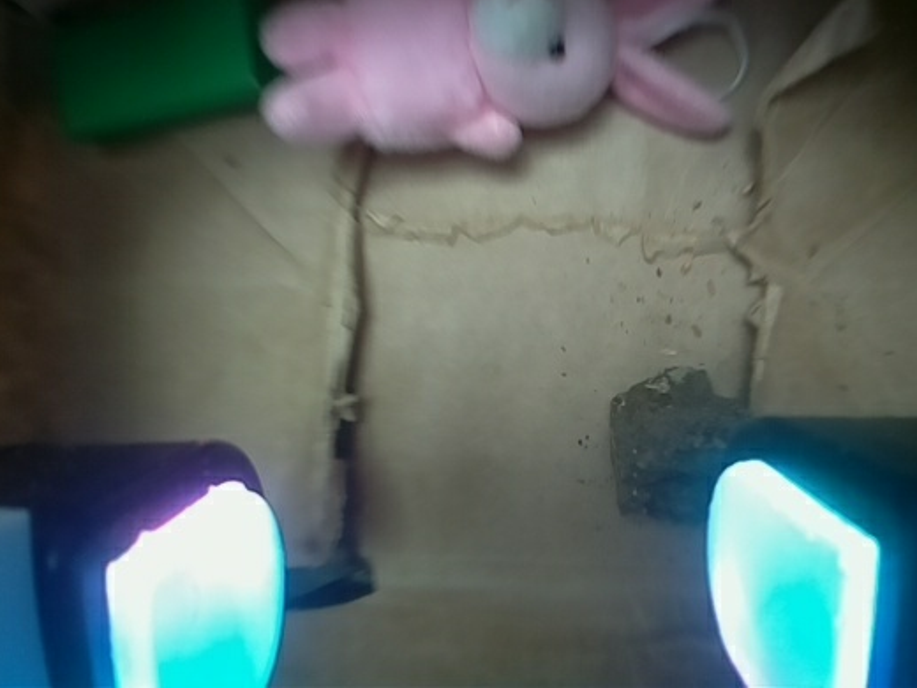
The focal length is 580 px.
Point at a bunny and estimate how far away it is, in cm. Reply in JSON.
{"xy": [496, 53], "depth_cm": 12.2}
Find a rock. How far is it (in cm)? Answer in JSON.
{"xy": [672, 433], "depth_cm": 15.1}
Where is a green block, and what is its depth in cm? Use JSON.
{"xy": [163, 60], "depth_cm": 14.7}
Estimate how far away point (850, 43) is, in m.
0.126
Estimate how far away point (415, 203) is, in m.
0.165
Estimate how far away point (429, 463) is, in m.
0.161
